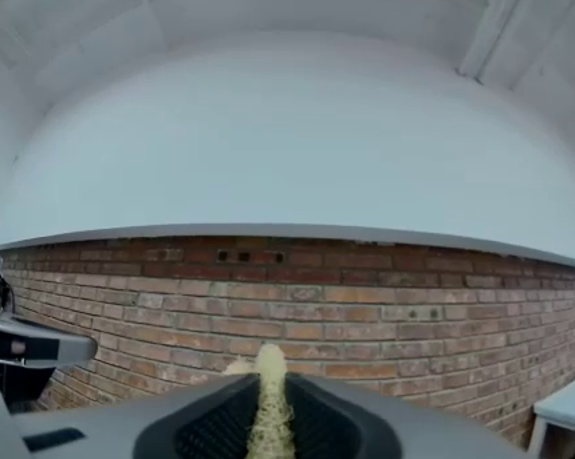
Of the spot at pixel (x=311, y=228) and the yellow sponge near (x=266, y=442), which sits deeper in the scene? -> spot at pixel (x=311, y=228)
